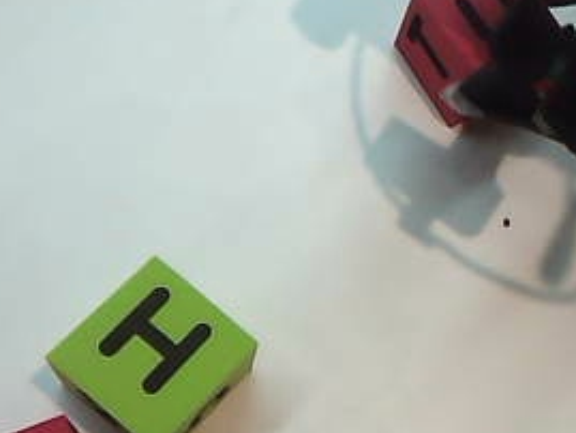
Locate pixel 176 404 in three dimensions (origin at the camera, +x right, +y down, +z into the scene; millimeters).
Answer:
(-38, 66, 354)

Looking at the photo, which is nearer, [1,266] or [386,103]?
[1,266]

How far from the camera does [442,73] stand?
433 mm

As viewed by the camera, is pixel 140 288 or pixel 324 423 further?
pixel 324 423

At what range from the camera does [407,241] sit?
0.434 metres

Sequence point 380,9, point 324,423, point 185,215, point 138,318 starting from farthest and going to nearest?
point 380,9 > point 185,215 > point 324,423 > point 138,318

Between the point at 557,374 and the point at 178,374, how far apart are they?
16.8 cm

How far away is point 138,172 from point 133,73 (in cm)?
4.7

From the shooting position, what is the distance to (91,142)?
1.438ft

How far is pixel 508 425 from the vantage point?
408mm

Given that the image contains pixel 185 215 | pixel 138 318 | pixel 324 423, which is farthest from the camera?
pixel 185 215

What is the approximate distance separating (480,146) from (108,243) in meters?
0.172

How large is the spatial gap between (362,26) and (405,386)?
0.574ft

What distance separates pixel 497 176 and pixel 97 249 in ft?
0.589

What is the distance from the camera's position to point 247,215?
43.2cm

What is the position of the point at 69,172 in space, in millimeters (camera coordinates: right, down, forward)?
(-90, -18, 433)

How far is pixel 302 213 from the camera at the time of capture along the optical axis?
1.426 ft

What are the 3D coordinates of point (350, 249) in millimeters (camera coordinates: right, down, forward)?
(27, 15, 431)

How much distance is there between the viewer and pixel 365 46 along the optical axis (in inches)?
18.37

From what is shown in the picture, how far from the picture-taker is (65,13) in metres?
0.458

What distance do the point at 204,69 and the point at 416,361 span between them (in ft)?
0.535

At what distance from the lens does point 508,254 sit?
43.6cm

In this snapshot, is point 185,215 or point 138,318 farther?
point 185,215
